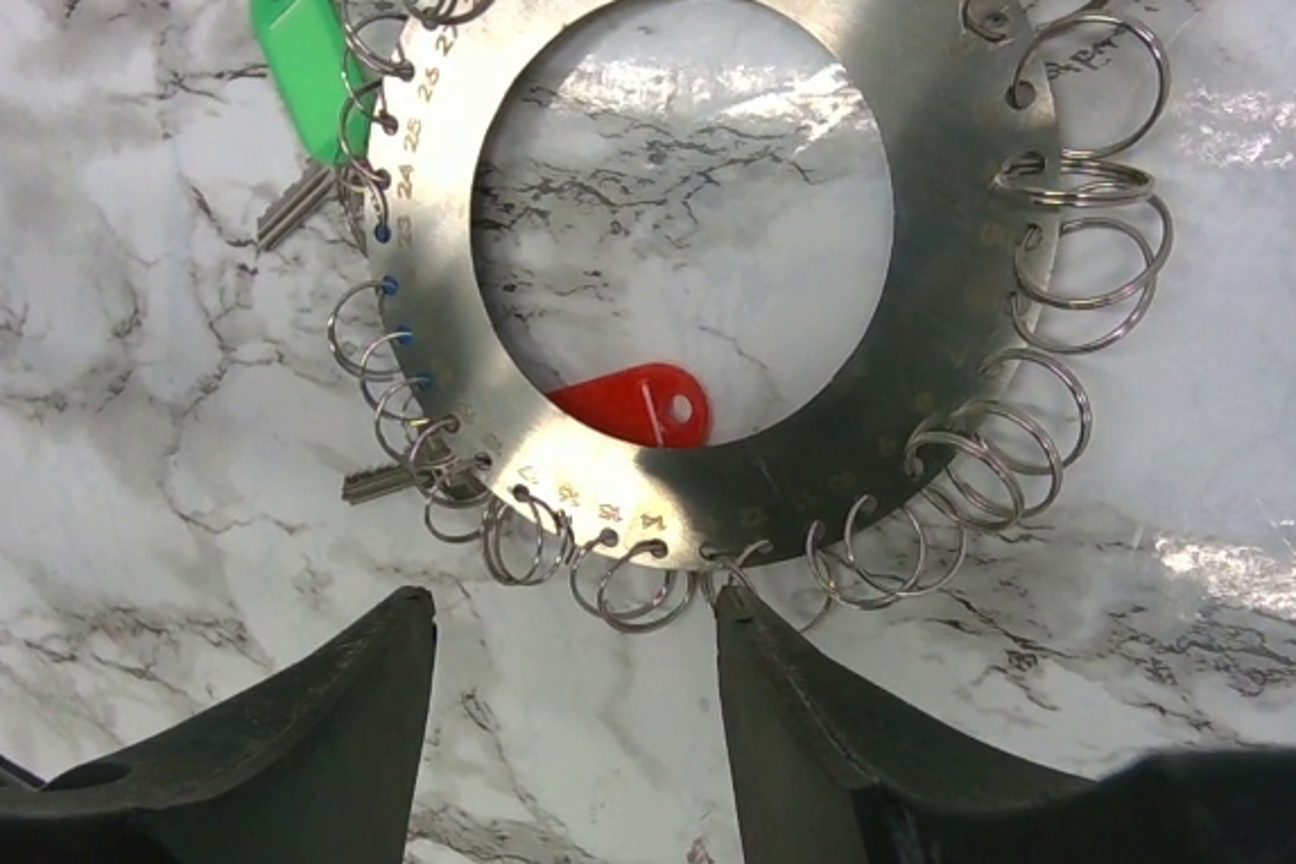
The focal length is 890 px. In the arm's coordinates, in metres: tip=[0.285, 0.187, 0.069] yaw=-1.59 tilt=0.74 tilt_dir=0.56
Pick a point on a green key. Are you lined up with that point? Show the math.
Green key: pixel (292, 14)
Spot straight below the gripper: (680, 525)
Error right in the image: about -0.095 m
Error up in the image: about 0.111 m
Image right, in the arm's axes = (cos(yaw), sin(yaw)) = (cos(-1.59), sin(-1.59)) = (-0.019, -1.000)
Image up, in the arm's axes = (-sin(yaw), cos(yaw)) = (1.000, -0.019)
Move = error right * image right + error up * image up = -0.095 * (-0.019, -1.000) + 0.111 * (1.000, -0.019) = (0.113, 0.093) m
New position = tip + move = (0.285, 0.187) + (0.113, 0.093) = (0.398, 0.280) m
Length of the move = sqrt(0.113^2 + 0.093^2) = 0.146 m
Lined up (within 0.02 m)? 0.146 >= 0.02, so no
